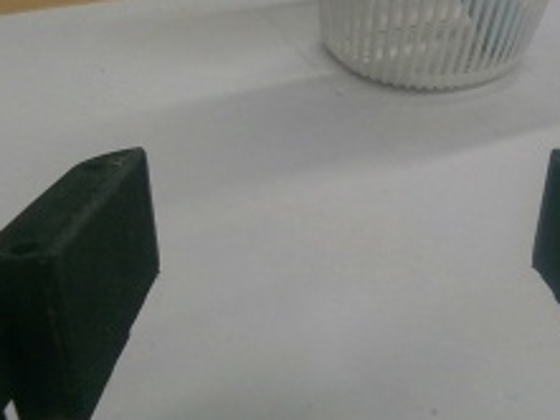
> So how far away from us is the surface at (401, 259) in this picture, in millimetres? Number only.
216
> What is the distance between the camera and the surface at (186, 223), in millimetres? Number only.
229
> Which is the closer of the two, the surface at (292, 368) or the surface at (515, 163)?
surface at (292, 368)
> depth from camera for the surface at (165, 289)
Answer in millimetres. Number only.
205
> Less than 600 mm between the lens and the surface at (439, 6)?
yes
